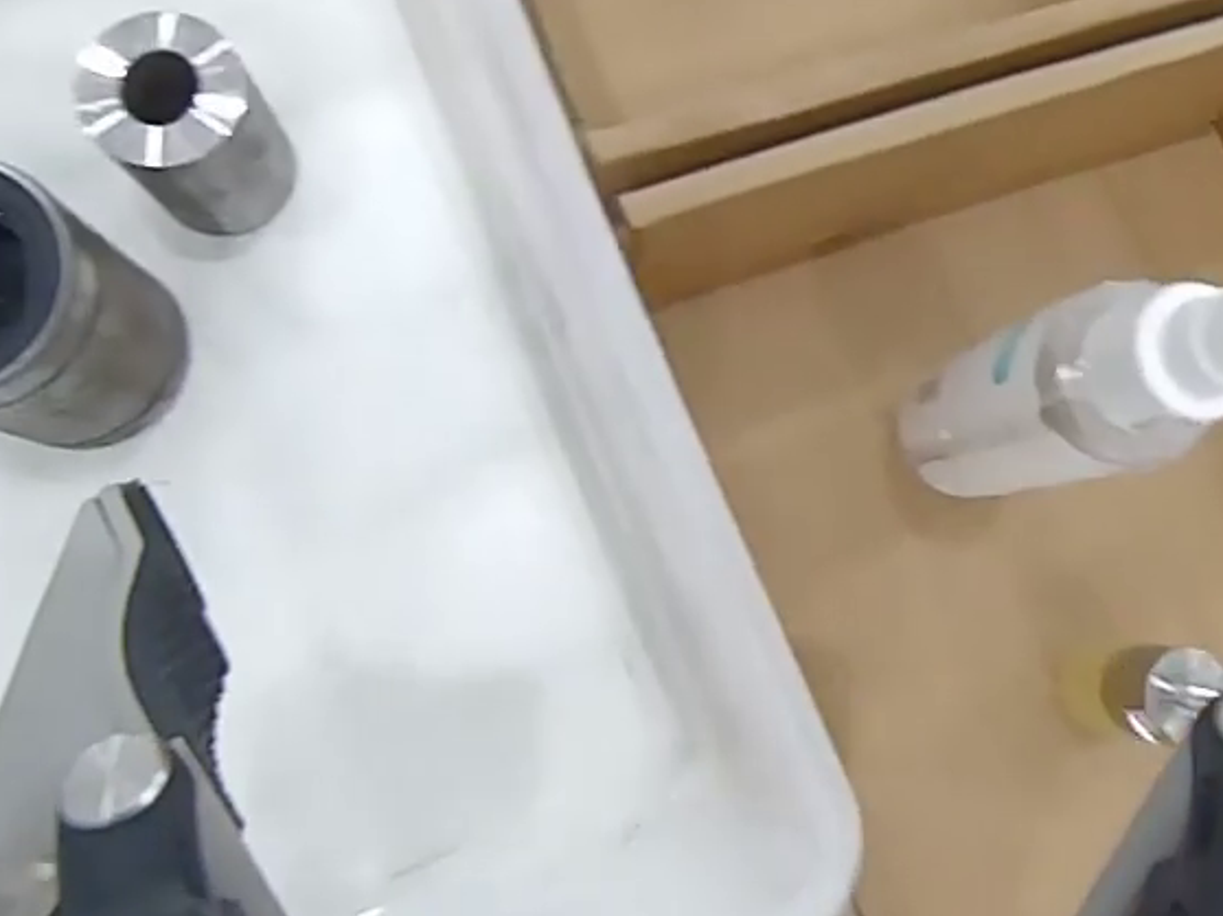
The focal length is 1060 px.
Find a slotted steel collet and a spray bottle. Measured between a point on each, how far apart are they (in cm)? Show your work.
Slotted steel collet: at (174, 139), depth ≈ 23.5 cm
Spray bottle: at (1105, 388), depth ≈ 20.0 cm
Difference across the image ≈ 20.6 cm
Depth difference = 23.5 - 20.0 = 3.5 cm
Straight-line distance = √(difference across the image² + depth difference²) = √(20.6² + 3.5²) = 20.9 cm
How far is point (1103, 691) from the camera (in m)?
0.281
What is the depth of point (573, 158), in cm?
20.1
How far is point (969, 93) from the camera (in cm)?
24.9
